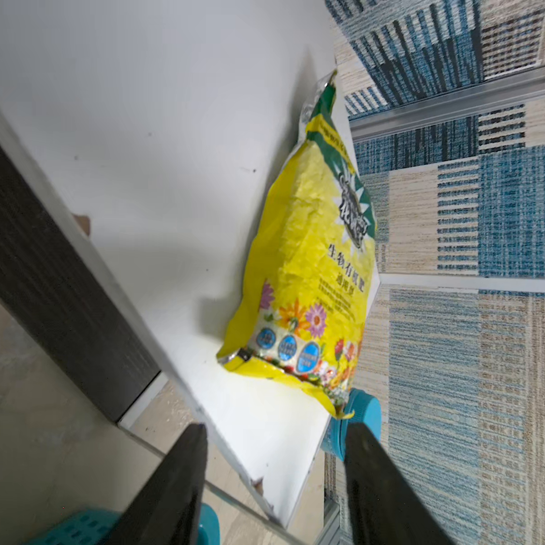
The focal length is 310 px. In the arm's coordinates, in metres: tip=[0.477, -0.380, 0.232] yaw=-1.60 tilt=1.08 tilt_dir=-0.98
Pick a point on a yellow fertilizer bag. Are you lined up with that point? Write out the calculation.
Yellow fertilizer bag: at (294, 330)
Spot straight below the gripper: (210, 415)
Error right in the image ≈ 0.022 m
Error up in the image ≈ 0.028 m
Image right, in the arm's axes = (cos(yaw), sin(yaw)) = (cos(-1.60), sin(-1.60)) = (-0.029, -1.000)
Image up, in the arm's axes = (-sin(yaw), cos(yaw)) = (1.000, -0.029)
Move = error right × image right + error up × image up = 0.022 × (-0.029, -1.000) + 0.028 × (1.000, -0.029) = (0.027, -0.023) m
New position = tip + move = (0.477, -0.380) + (0.027, -0.023) = (0.504, -0.403) m
Distance to move = √(0.027² + (-0.023)²) = 0.035 m
Lined up (within 0.02 m)? 0.035 ≥ 0.02, so no
